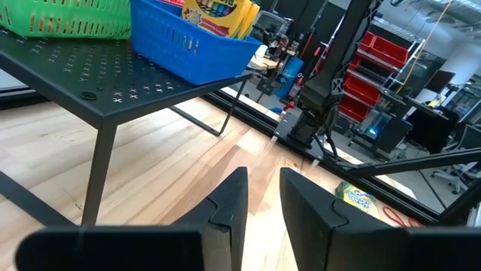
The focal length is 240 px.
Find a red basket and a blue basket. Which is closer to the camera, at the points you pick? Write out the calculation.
Red basket: at (386, 51), depth ≈ 352.6 cm
Blue basket: at (207, 57), depth ≈ 23.8 cm
Compare the depths: 23.8 < 352.6
Closer: blue basket
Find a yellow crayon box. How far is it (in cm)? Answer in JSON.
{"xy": [349, 193], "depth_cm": 46.1}
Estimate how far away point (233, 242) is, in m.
0.06
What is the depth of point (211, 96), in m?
0.60
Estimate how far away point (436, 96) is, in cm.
323.0
